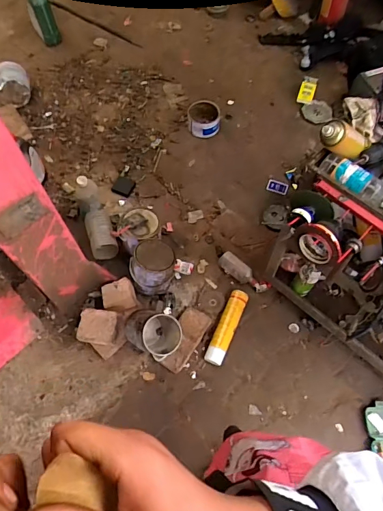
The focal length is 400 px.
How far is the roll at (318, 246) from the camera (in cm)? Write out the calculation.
Endpoints: (296, 244), (340, 245)
Physical size ≈ 10.0 cm
Size in pixels = √((340 − 296)² + (245 − 244)²) = 44 px
Depth = focal length × physical size ÷ size in pixels = 400 × 10.0 ÷ 44 = 90.9 cm
